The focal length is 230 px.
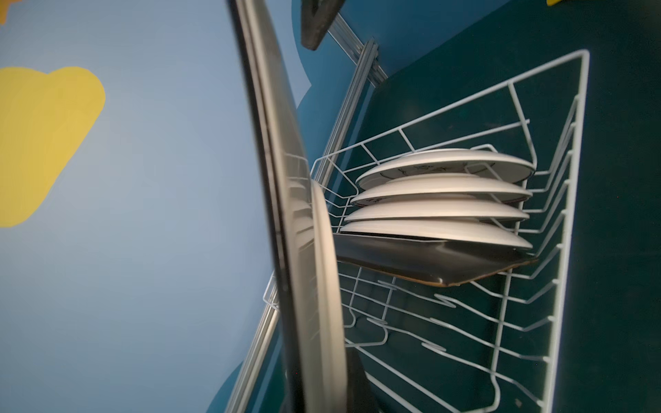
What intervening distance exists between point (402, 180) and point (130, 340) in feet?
1.689

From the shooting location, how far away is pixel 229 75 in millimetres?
495

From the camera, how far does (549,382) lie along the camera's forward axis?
14.8cm

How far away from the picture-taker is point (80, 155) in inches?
14.51

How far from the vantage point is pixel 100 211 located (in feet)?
1.257

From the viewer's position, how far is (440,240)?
0.182m

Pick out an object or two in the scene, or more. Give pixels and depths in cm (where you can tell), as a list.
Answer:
- black square plate [429, 261]: 15.5 cm
- cream square plate [307, 250]
- dish rack [572, 179]

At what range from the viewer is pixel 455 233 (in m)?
0.183

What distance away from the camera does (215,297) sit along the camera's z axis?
1.608 ft

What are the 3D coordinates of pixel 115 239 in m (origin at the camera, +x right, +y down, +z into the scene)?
(-0.359, 0.014, 0.395)

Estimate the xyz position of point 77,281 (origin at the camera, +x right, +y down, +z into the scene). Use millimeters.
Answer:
(-399, 75, 370)

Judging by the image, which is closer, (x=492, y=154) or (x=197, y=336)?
(x=492, y=154)

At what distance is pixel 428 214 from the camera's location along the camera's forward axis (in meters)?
0.194

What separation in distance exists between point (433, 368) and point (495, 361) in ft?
0.240

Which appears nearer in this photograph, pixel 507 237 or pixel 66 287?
pixel 507 237

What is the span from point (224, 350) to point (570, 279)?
576 millimetres

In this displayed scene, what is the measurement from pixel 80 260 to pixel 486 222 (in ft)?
1.865
